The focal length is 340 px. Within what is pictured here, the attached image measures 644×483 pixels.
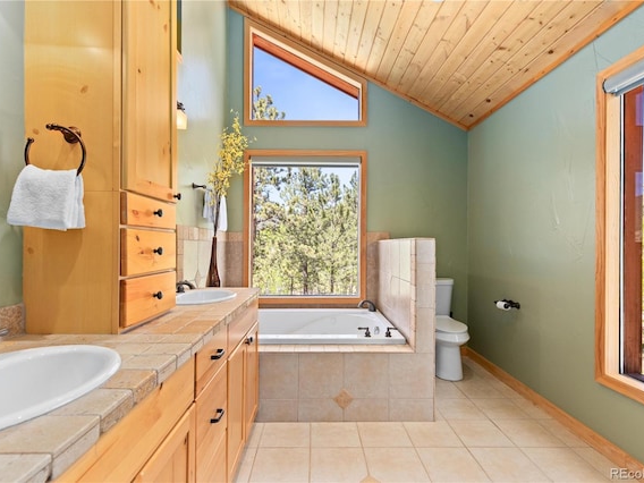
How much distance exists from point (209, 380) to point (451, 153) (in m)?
3.25

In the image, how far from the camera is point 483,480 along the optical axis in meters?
1.66

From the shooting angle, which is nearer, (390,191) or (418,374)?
(418,374)

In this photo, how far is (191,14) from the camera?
95.4 inches

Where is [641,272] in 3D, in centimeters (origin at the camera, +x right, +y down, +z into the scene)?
(164, 16, 174)

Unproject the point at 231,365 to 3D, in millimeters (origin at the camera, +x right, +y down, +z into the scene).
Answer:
(-391, 538, 1460)

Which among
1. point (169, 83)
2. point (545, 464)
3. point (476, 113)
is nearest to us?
point (169, 83)

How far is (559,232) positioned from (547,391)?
3.52 feet

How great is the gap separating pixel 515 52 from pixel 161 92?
7.75 feet

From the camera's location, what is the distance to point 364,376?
2198 mm

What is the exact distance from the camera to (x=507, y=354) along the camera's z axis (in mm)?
2750

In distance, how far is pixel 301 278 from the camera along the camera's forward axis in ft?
11.3

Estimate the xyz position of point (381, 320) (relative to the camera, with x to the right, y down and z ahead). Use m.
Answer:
(0.51, 0.68, 2.90)

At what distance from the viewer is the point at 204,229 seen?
269cm

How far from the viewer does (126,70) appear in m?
1.07

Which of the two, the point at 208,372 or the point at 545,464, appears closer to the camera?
the point at 208,372

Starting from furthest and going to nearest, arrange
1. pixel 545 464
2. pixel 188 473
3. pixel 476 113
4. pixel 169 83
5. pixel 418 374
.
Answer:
pixel 476 113
pixel 418 374
pixel 545 464
pixel 169 83
pixel 188 473

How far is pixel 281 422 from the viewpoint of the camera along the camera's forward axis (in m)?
2.17

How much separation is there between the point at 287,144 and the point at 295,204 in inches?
23.9

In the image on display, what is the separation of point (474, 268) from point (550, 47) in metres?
1.92

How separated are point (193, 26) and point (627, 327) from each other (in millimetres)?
3337

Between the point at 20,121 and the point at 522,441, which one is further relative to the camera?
the point at 522,441

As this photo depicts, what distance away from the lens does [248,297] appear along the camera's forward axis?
1.81 meters
